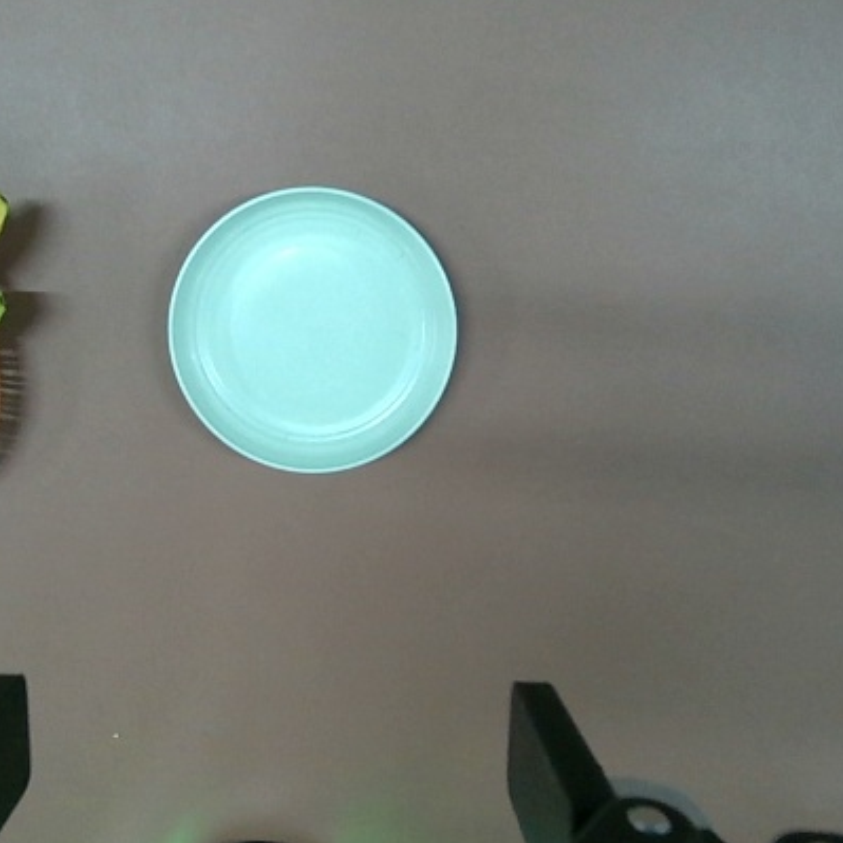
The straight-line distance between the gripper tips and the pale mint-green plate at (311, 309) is 17.4 in.
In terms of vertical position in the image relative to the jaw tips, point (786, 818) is further down.
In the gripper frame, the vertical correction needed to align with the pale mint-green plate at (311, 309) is 4.0 in up.
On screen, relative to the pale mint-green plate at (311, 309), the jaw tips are lower.
